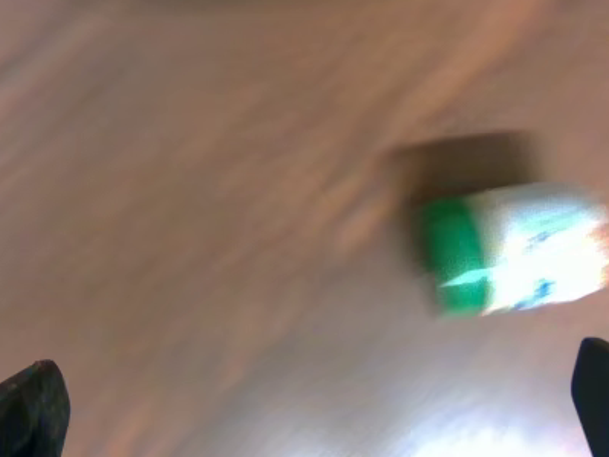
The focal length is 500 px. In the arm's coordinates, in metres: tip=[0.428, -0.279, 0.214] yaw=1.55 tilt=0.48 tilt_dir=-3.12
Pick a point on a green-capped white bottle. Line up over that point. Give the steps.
Green-capped white bottle: at (513, 249)
Spot straight below the gripper: (318, 281)
Gap right in the picture ~ 0.102 m
Gap up in the picture ~ 0.022 m
Picture right, in the arm's axes = (cos(yaw), sin(yaw)) = (cos(1.55), sin(1.55)) = (0.021, 1.000)
Picture up, in the arm's axes = (-sin(yaw), cos(yaw)) = (-1.000, 0.021)
Move = gap right * picture right + gap up * picture up = 0.102 * (0.021, 1.000) + 0.022 * (-1.000, 0.021) = (-0.020, 0.102) m
Goal = tip + move = (0.428, -0.279) + (-0.020, 0.102) = (0.408, -0.177) m
Distance to move = sqrt((-0.020)**2 + 0.102**2) = 0.104 m
Lined up already (within 0.02 m)? 0.104 >= 0.02, so no
